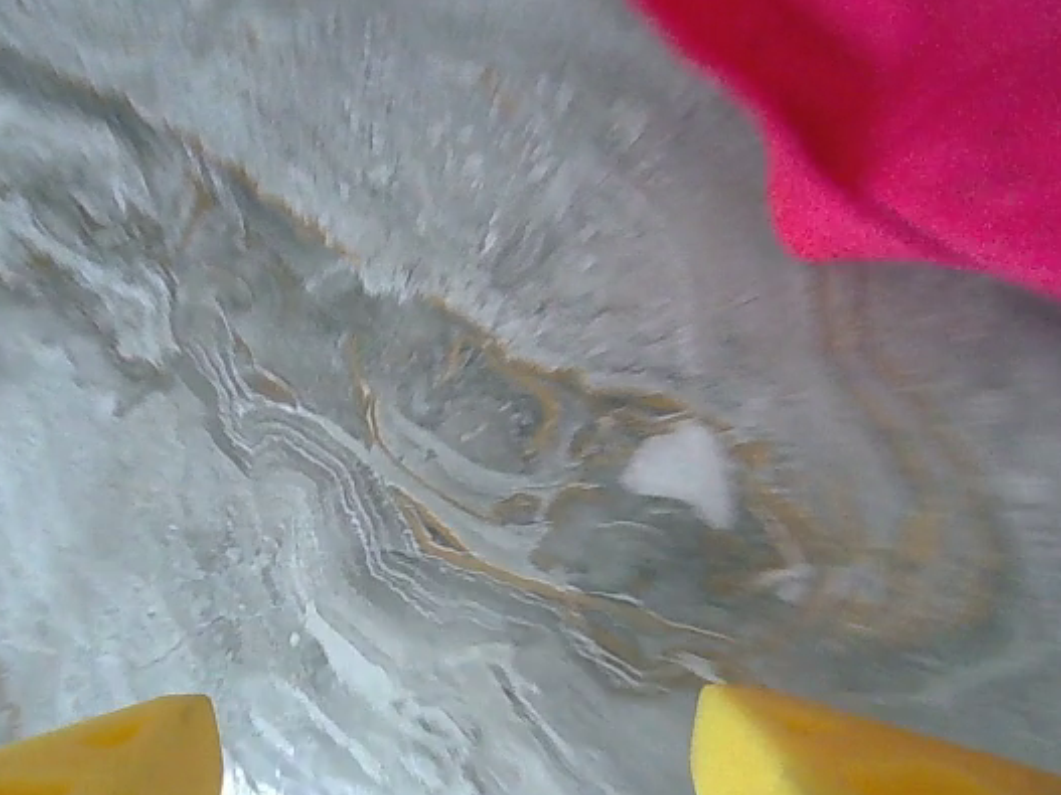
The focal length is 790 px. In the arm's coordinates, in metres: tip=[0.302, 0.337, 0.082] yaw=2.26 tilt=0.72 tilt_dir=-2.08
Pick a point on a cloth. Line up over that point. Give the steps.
Cloth: pixel (913, 79)
Spot straight below the gripper: (557, 681)
Gap right in the picture ≈ 0.075 m
Gap up in the picture ≈ 0.110 m
Picture right, in the arm's axes = (cos(yaw), sin(yaw)) = (cos(2.26), sin(2.26)) = (-0.636, 0.772)
Picture up, in the arm's axes = (-sin(yaw), cos(yaw)) = (-0.772, -0.636)
Move = gap right × picture right + gap up × picture up = 0.075 × (-0.636, 0.772) + 0.110 × (-0.772, -0.636) = (-0.133, -0.012) m
New position = tip + move = (0.302, 0.337) + (-0.133, -0.012) = (0.169, 0.325) m
Length of the move = √((-0.133)² + (-0.012)²) = 0.134 m
Lined up before the move (within 0.02 m)? 0.134 ≥ 0.02, so no
